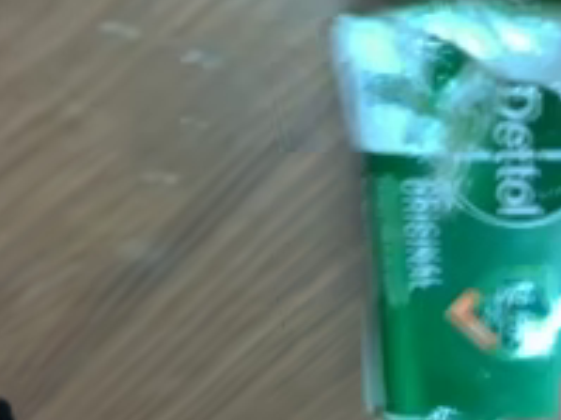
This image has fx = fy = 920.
- camera to the point at (x=396, y=21) distance pls
Answer in inches. A rough figure will do.
- Around 6 inches
- How far is the point at (x=390, y=415) from where the picture was taken in inches? A rough figure will do.
- Around 7 inches
- If I'm looking through this camera, how far away is the point at (x=162, y=201) in inches? A rough figure will do.
- Around 9 inches
- between the point at (x=9, y=173) and the point at (x=477, y=212) which is further from camera
- The point at (x=9, y=173)
- If I'm looking through this camera, how far away is the point at (x=235, y=238) in inches? A rough figure will do.
- Around 9 inches
- Depth to the point at (x=38, y=170), please. Answer in inches. A rough figure will do.
- Around 9 inches
